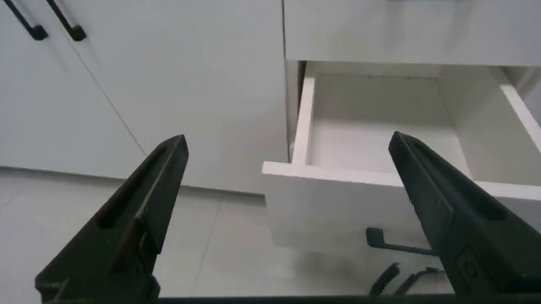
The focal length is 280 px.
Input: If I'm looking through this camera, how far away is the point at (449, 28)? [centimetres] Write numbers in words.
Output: Thirty-six centimetres
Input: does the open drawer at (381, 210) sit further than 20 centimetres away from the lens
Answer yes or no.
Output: Yes
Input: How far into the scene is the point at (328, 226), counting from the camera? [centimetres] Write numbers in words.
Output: Thirty-four centimetres
